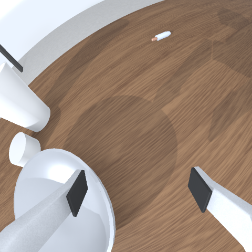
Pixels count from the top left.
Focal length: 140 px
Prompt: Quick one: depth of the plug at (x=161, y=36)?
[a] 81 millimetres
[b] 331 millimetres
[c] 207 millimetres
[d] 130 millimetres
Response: c

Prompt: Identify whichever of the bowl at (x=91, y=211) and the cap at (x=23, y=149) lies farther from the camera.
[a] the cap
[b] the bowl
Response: a

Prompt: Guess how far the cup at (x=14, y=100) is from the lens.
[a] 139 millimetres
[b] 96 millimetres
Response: a

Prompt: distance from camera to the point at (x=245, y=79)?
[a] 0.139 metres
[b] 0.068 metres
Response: a

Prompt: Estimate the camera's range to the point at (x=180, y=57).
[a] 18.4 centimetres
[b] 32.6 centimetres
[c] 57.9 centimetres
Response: a

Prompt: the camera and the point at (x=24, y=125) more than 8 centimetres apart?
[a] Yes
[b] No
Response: a

